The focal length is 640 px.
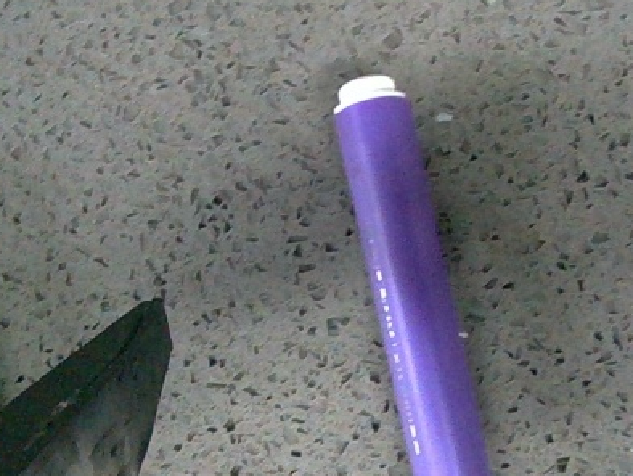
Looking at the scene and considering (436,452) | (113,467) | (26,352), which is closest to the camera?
(113,467)

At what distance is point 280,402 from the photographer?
0.454ft

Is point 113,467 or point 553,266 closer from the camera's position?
point 113,467

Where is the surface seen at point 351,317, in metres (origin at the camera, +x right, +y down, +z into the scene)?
(0.007, 0.017, 0.137)

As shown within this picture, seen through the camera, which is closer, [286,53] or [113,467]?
[113,467]

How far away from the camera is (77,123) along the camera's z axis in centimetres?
14.4

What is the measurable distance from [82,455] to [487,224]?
0.089m

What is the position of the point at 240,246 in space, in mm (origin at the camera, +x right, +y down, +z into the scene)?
(-16, 2, 140)

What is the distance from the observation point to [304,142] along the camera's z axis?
13.9 cm

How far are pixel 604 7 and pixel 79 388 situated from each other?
12.5 cm

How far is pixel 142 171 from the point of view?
0.143 metres

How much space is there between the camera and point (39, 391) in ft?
0.257

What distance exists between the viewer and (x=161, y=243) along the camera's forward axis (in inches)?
5.59

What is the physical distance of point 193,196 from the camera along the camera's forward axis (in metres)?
0.141

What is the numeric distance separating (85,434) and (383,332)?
0.065 meters

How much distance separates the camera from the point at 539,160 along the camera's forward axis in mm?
133

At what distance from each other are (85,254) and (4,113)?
1.47 inches

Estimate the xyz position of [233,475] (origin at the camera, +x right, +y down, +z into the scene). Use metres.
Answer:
(-0.017, 0.049, 0.139)

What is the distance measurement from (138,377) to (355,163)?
5.9 centimetres

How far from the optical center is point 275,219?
0.457 feet

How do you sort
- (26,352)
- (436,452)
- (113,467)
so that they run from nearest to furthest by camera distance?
(113,467), (436,452), (26,352)

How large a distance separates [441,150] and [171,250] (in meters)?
0.062
